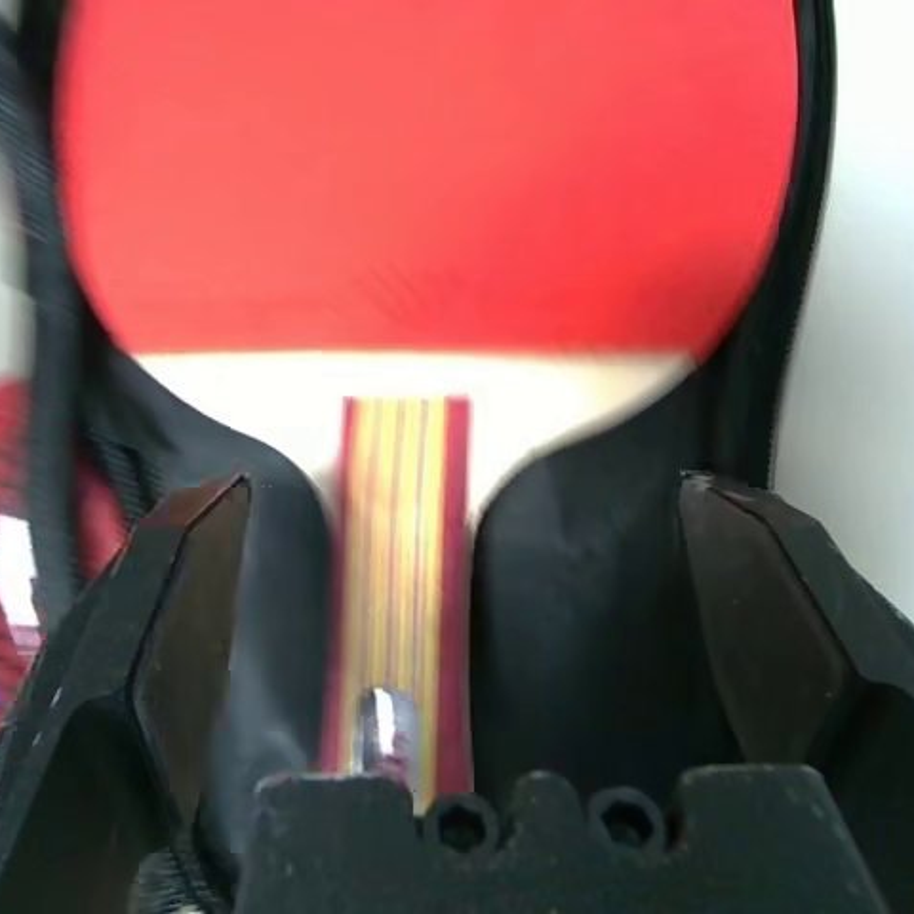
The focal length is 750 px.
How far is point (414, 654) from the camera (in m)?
0.13
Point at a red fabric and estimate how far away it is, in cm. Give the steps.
Pixel: (524, 176)
Endpoints: (63, 178), (787, 178)
Apparent span = 787 − 63 = 724 px
Real span ≈ 13.6 cm
Depth = focal length × real span ÷ apparent span = 750 × 13.6 ÷ 724 = 14.1 cm
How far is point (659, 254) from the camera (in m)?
0.13
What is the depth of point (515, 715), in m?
0.13
